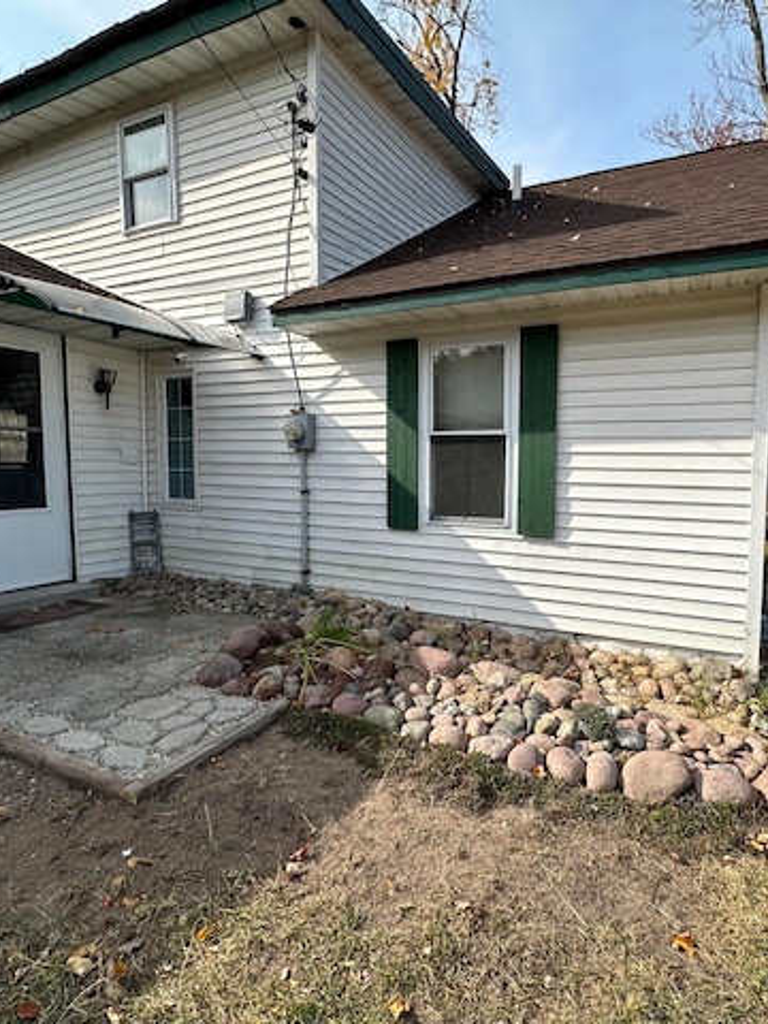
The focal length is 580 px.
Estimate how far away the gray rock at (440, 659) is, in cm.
414.8
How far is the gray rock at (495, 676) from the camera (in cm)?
401.2
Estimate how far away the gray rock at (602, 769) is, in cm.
284.6
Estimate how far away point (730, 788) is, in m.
2.709
